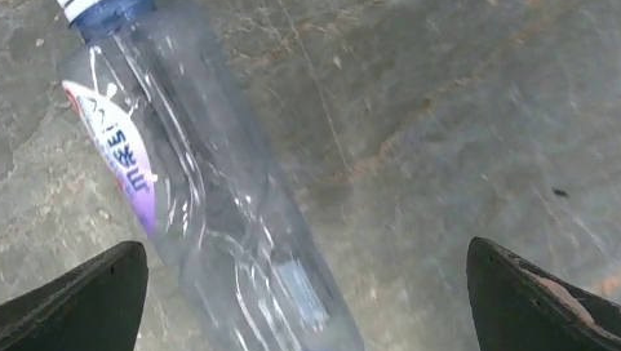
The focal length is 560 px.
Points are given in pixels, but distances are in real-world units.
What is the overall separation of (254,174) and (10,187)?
10.2 centimetres

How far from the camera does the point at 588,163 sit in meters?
0.260

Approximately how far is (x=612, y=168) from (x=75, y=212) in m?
0.244

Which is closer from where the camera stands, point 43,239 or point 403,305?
point 43,239

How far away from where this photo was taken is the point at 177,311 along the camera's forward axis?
24.9cm

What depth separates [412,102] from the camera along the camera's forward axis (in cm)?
24.5

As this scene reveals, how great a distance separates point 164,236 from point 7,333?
113 mm

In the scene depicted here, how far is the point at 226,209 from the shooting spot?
221mm

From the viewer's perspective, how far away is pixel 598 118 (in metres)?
0.257

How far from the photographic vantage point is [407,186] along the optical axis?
0.251m

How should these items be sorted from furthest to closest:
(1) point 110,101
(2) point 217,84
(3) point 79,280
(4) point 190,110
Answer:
1. (2) point 217,84
2. (4) point 190,110
3. (1) point 110,101
4. (3) point 79,280

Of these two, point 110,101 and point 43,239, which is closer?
point 110,101

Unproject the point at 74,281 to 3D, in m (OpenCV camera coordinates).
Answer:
(-0.047, 0.021, 0.111)

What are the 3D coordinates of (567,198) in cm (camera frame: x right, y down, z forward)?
(12.1, 1.1, 26.2)

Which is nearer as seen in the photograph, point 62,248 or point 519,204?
point 62,248

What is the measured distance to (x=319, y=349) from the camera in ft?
0.817

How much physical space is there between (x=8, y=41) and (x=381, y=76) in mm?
153

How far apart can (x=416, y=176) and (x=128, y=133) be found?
0.127 metres

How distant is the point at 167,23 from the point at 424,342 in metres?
0.183

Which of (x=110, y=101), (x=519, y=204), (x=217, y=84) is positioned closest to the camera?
(x=110, y=101)

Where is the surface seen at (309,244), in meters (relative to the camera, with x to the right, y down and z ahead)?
(-0.001, 0.031, 0.250)

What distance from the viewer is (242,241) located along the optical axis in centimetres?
22.8

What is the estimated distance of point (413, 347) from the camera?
265 millimetres
